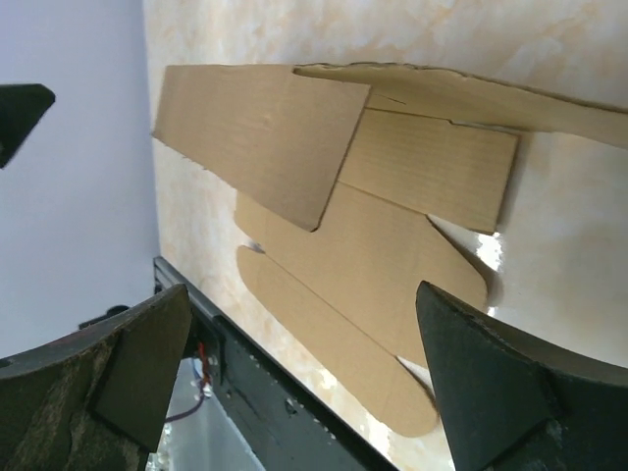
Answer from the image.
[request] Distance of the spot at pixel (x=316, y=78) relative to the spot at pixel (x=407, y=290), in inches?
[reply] Around 5.4 in.
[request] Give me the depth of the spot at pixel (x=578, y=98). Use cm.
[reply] Around 14.0 cm.
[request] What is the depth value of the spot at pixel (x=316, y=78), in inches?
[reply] Around 4.9 in.
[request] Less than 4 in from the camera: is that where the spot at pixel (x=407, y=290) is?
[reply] No.
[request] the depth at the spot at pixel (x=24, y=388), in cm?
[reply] Around 6.1 cm.
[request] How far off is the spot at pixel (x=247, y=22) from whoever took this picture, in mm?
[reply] Around 349 mm.
